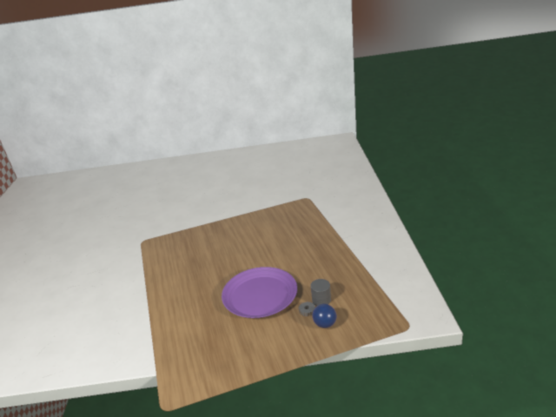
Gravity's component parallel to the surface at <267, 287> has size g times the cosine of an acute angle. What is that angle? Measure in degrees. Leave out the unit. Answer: 90
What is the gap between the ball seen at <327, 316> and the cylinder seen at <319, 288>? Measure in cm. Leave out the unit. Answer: 2.6
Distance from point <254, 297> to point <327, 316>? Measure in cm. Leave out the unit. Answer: 17.4
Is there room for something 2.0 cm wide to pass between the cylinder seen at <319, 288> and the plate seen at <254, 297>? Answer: Yes.
